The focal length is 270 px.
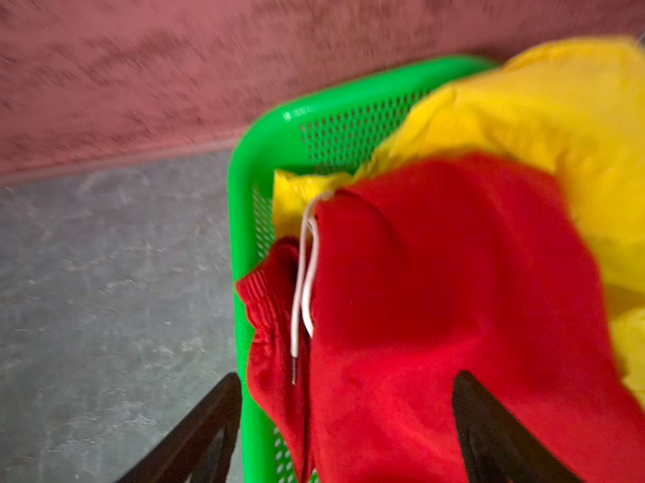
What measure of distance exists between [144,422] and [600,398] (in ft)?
1.26

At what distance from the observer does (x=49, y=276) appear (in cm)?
38.9

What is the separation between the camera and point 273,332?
19.5 cm

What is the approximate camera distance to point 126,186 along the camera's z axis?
0.41 meters

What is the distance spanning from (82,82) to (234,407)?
0.39 metres

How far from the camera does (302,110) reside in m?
0.26

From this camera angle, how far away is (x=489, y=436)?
0.227 feet

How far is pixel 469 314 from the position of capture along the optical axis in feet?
0.42

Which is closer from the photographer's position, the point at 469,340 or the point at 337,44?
the point at 469,340

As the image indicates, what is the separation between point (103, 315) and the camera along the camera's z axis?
355 mm

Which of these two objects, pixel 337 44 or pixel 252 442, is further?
pixel 337 44

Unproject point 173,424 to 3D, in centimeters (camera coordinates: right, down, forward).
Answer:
(-15.3, 17.8, 30.1)

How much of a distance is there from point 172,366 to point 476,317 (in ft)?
1.05

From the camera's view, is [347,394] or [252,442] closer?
[347,394]

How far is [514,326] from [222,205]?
13.17 inches

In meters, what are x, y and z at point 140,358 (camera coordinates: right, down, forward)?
(-0.204, 0.124, 0.329)

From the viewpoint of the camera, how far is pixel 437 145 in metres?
0.20
